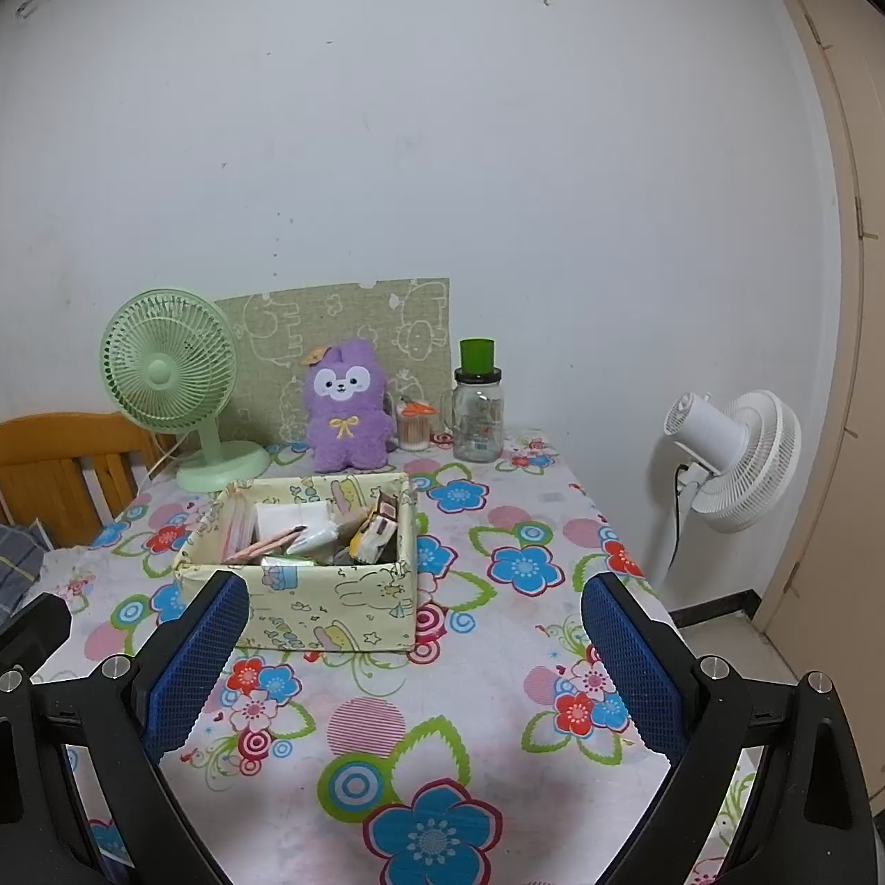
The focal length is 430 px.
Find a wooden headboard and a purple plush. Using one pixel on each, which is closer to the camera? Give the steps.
Wooden headboard: pixel (47, 496), depth ≈ 79.7 cm
Purple plush: pixel (349, 430), depth ≈ 65.6 cm
Comparison: 65.6 < 79.7
Closer: purple plush
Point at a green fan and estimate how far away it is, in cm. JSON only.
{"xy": [167, 348], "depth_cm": 50.1}
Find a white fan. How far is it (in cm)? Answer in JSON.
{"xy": [744, 449], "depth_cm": 61.4}
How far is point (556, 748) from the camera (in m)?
0.24
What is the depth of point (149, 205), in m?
0.60
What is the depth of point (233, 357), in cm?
55.3
